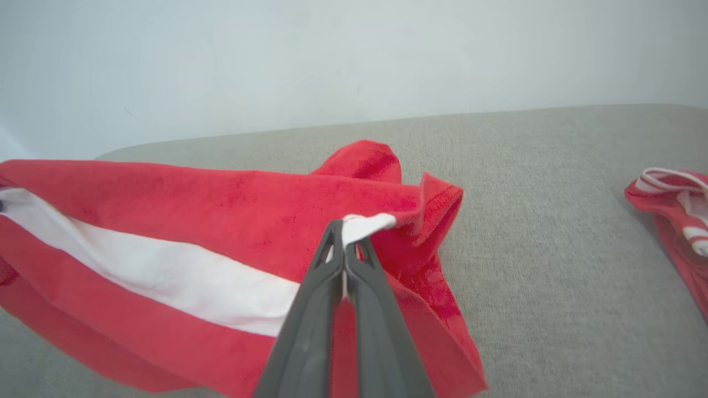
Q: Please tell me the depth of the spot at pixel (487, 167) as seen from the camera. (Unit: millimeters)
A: 260
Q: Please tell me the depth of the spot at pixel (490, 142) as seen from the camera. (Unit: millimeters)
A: 293
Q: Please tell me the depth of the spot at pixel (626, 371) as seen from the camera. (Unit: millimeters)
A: 133
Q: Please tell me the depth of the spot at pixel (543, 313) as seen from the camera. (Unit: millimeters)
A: 159
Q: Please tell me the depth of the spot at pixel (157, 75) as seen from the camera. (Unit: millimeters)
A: 574
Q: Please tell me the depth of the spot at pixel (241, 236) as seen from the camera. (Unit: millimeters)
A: 156
